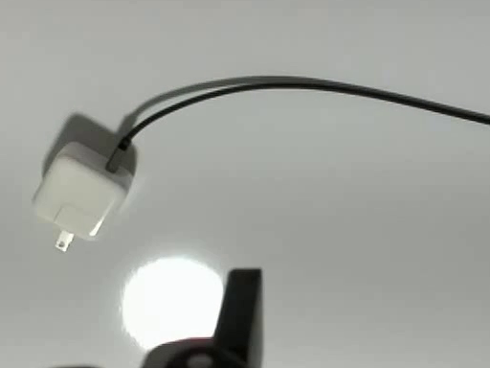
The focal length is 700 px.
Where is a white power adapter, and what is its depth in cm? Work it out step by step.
Pixel: (79, 197)
Opposite edges: (55, 225), (105, 156)
Apparent size = √((105 − 55)² + (225 − 156)²) = 85 px
Actual size ≈ 5.0 cm
Distance from the camera = focal length × actual size / apparent size = 700 × 5.0 / 85 = 41.2 cm
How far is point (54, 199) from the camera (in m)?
0.407
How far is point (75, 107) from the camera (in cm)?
41.9
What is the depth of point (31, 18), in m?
0.397
